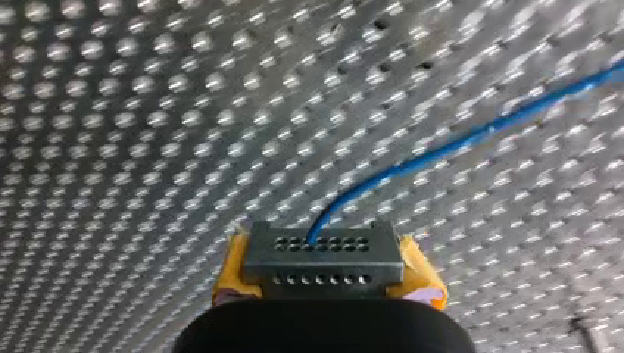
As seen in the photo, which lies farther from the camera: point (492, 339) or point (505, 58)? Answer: Point (492, 339).
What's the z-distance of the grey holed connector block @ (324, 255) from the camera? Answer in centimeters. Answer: 11.5 centimeters.
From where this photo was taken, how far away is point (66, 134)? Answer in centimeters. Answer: 25.9 centimeters.
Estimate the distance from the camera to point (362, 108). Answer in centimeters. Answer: 21.7 centimeters.
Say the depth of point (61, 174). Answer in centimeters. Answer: 28.0 centimeters.
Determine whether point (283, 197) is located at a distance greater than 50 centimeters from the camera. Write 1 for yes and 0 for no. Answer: 0
